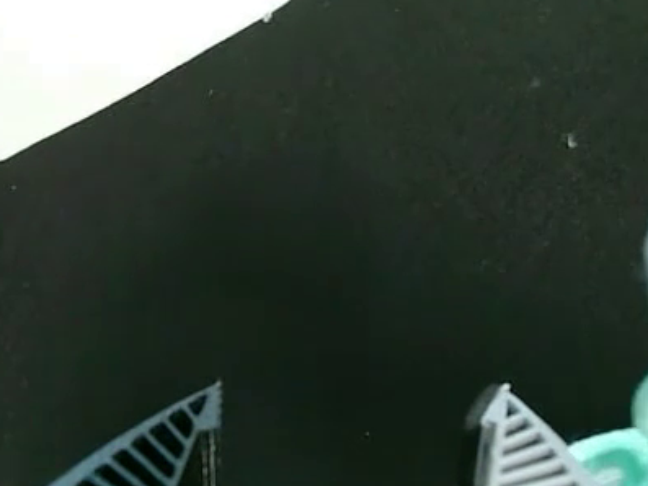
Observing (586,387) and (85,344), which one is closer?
(586,387)

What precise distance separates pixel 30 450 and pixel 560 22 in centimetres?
40.5

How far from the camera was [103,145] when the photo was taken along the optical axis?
0.54 metres

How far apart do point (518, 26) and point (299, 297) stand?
0.628 ft

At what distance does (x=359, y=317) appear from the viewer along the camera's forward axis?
0.40m

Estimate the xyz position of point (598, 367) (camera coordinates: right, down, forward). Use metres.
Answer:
(0.123, 0.056, 0.341)

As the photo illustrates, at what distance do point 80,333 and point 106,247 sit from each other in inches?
2.43

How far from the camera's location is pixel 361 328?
0.40 meters

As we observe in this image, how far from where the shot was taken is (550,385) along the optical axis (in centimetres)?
34.5

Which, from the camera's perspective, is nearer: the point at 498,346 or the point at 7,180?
the point at 498,346

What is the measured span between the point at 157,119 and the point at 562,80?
0.878ft

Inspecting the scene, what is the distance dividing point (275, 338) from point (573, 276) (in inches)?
6.29

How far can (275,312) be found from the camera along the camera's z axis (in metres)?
0.42

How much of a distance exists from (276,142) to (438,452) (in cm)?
21.6

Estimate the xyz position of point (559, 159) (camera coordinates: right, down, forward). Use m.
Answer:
(0.118, -0.042, 0.387)

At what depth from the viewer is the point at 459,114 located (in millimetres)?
420

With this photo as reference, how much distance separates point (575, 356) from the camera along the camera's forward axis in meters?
0.35

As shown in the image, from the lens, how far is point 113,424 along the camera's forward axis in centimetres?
44.0

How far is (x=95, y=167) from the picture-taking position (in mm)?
532

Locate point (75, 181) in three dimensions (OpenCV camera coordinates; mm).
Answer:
(-181, -45, 535)
